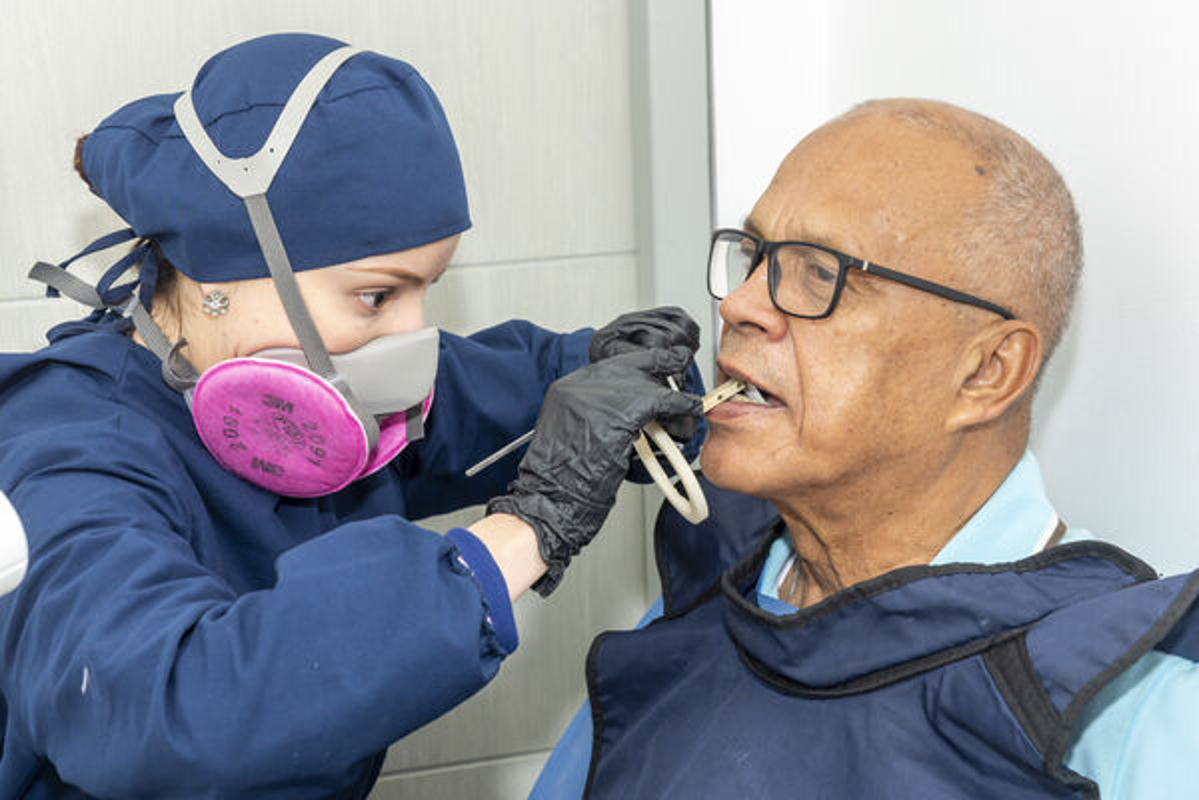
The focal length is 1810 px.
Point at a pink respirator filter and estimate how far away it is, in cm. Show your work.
Position in the image: (288, 429)
Opposite edges: (192, 401), (394, 457)
Size in pixels = √((394 − 192)² + (457 − 401)²) = 210 px
Physical size ≈ 11.8 cm
Depth = focal length × physical size ÷ size in pixels = 1810 × 11.8 ÷ 210 = 101.7 cm
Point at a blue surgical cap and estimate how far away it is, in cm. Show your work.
Position in the image: (318, 183)
Opposite edges: (86, 171), (454, 155)
Size in pixels = √((454 − 86)² + (171 − 155)²) = 368 px
Physical size ≈ 20.5 cm
Depth = focal length × physical size ÷ size in pixels = 1810 × 20.5 ÷ 368 = 100.8 cm
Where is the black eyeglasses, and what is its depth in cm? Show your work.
Position in the image: (804, 273)
Opposite edges: (708, 261), (1012, 317)
Size in pixels = √((1012 − 708)² + (317 − 261)²) = 309 px
Physical size ≈ 17.2 cm
Depth = focal length × physical size ÷ size in pixels = 1810 × 17.2 ÷ 309 = 100.8 cm
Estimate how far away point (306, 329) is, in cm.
101.3
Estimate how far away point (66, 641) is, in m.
0.882
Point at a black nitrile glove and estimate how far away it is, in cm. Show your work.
Position in the image: (590, 449)
Opposite edges: (534, 587), (656, 349)
Size in pixels = √((656 − 534)² + (587 − 349)²) = 267 px
Physical size ≈ 14.5 cm
Depth = focal length × physical size ÷ size in pixels = 1810 × 14.5 ÷ 267 = 98.3 cm
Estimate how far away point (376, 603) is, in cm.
89.3
